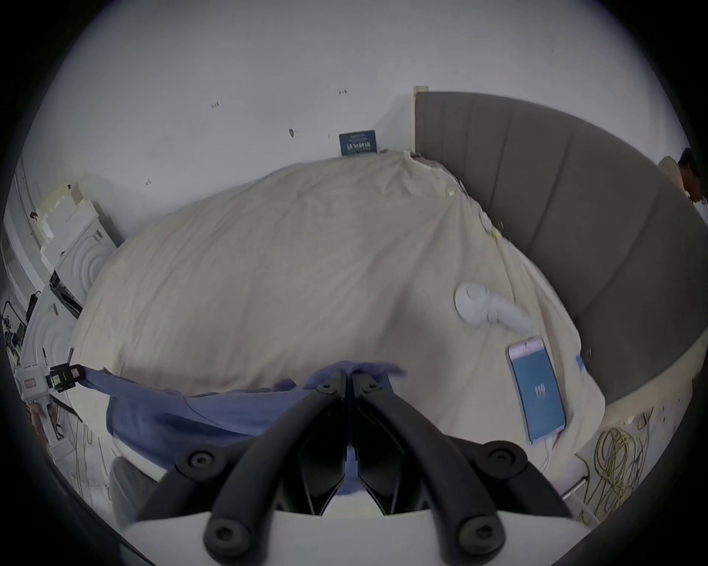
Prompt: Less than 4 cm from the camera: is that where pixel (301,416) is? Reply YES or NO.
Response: NO

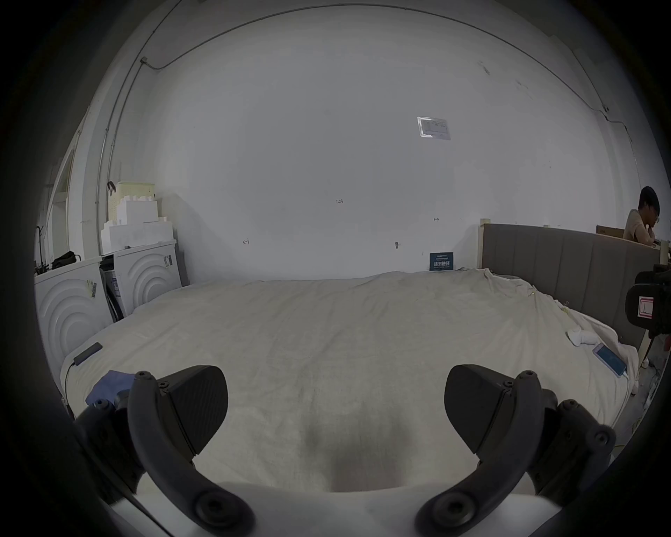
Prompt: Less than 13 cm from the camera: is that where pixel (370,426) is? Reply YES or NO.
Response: NO

